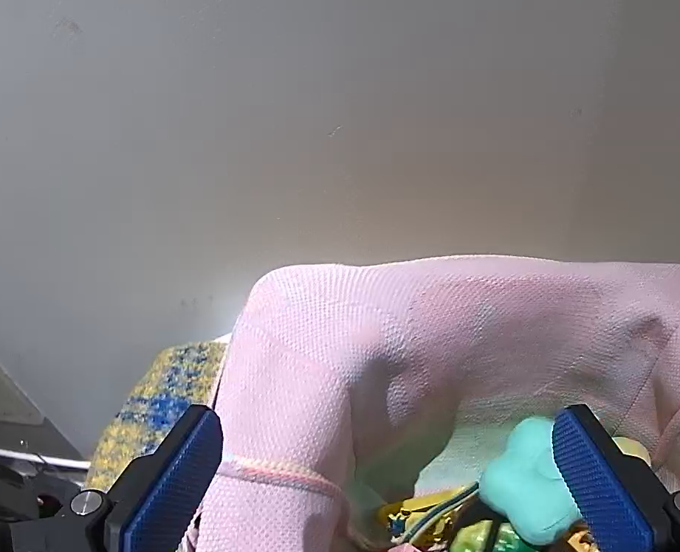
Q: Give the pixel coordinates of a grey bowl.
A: No grey bowl in view, so I can't say.
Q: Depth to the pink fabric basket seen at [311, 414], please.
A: Somewhere near 19 cm.
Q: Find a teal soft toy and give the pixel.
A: [522, 488]
